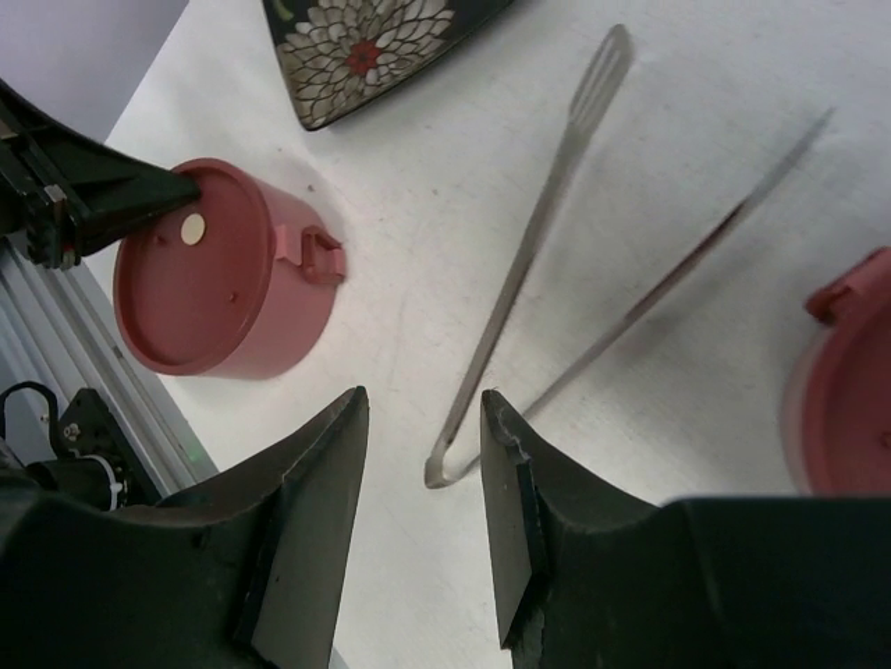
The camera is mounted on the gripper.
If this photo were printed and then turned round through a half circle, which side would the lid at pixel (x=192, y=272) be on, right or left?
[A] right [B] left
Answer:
A
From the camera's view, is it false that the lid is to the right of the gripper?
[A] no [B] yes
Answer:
B
